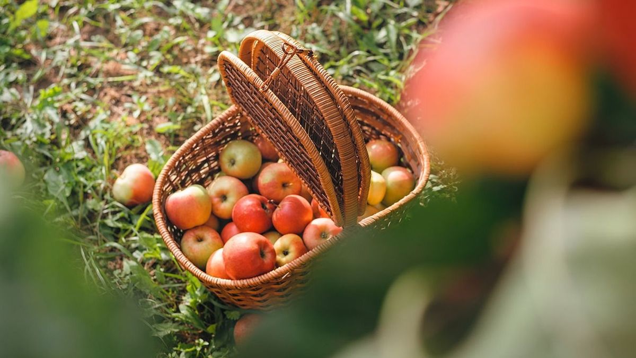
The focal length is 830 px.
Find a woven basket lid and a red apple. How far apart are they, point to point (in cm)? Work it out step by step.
Woven basket lid: pixel (315, 112), depth: about 108.4 cm
Red apple: pixel (248, 255), depth: about 111.4 cm
Offset in the image plane: about 21.0 cm
Depth offset = 111.4 - 108.4 = 3.0 cm
Straight-line distance = sqrt(offset in the image plane^2 + depth offset^2) = sqrt(21.0^2 + 3.0^2) = 21.2 cm
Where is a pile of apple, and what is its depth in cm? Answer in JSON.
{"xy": [267, 209], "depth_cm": 123.0}
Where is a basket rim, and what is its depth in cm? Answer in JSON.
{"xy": [307, 255], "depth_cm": 107.1}
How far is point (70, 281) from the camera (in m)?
0.468
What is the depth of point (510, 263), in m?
0.474
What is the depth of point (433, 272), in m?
0.478
